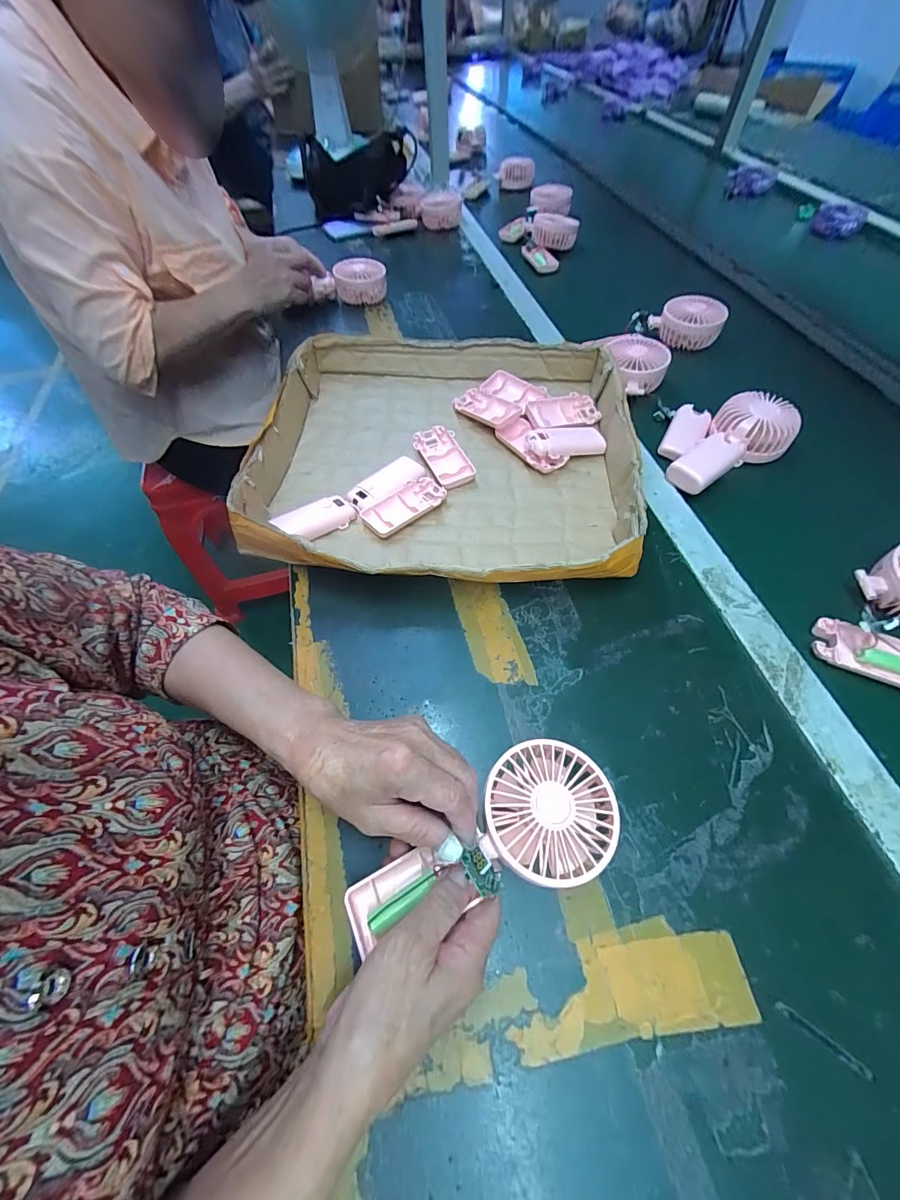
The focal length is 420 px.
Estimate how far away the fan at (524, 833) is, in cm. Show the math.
Opposite edges: (343, 899), (618, 804)
Real size ~ 18.7 cm
Size in pixels = sqrt((618 - 343)**2 + (899 - 804)**2) = 291 px
Distance from the camera = focal length * real size / size in pixels = 420 * 18.7 / 291 = 27.0 cm
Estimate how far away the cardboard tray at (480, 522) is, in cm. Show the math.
Opposite edges: (228, 496), (646, 512)
Real size ~ 48.0 cm
Size in pixels = sqrt((646 - 228)**2 + (512 - 496)**2) = 418 px
Distance from the camera = focal length * real size / size in pixels = 420 * 48.0 / 418 = 48.2 cm
